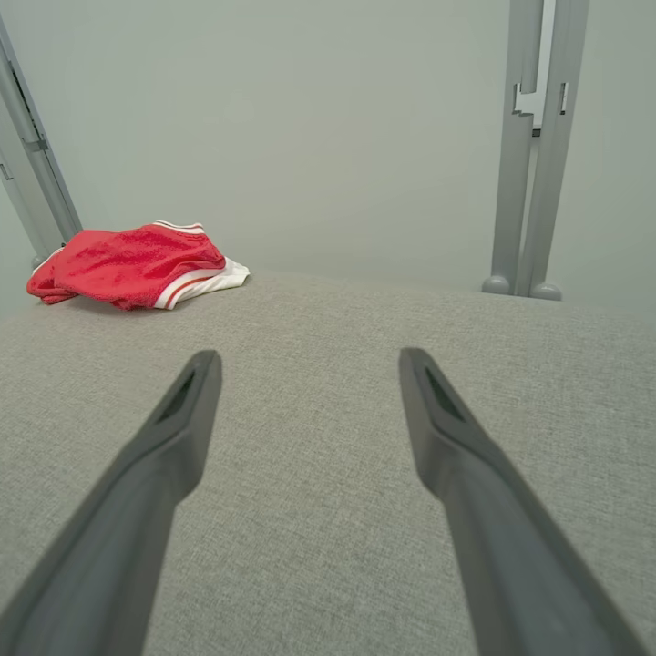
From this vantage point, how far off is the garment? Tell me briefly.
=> Maybe 0.495 m.
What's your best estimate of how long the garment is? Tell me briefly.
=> Around 0.253 m long.
